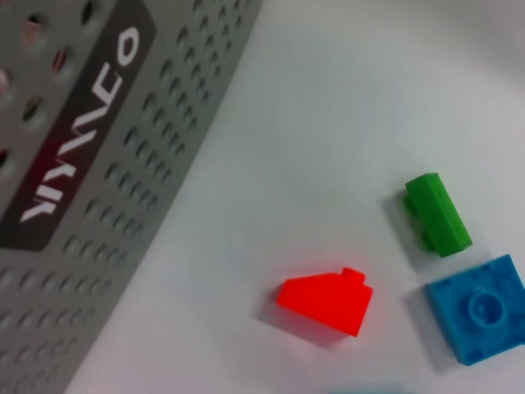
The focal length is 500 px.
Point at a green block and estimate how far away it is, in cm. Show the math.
Location: (445, 235)
Edge pixels: (415, 178), (453, 253)
Apparent size = √((453 − 415)² + (253 − 178)²) = 84 px
True size ≈ 3.1 cm
Depth = focal length × true size / apparent size = 500 × 3.1 / 84 = 18.5 cm
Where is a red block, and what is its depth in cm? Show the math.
Location: (334, 300)
Edge pixels: (293, 278), (366, 308)
Apparent size = √((366 − 293)² + (308 − 278)²) = 79 px
True size ≈ 2.9 cm
Depth = focal length × true size / apparent size = 500 × 2.9 / 79 = 18.4 cm
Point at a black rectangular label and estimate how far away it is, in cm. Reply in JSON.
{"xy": [44, 196], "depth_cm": 10.3}
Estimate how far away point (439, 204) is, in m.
0.187
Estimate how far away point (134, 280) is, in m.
0.202
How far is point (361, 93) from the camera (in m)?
0.215
